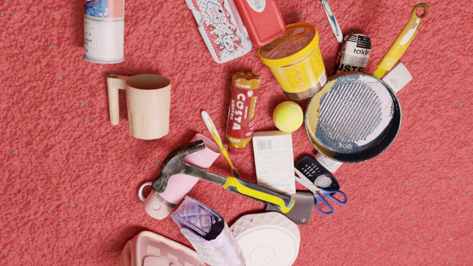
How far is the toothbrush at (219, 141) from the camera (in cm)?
94.6
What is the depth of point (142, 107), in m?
0.80
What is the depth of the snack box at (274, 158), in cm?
97.8
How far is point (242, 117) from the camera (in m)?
0.88
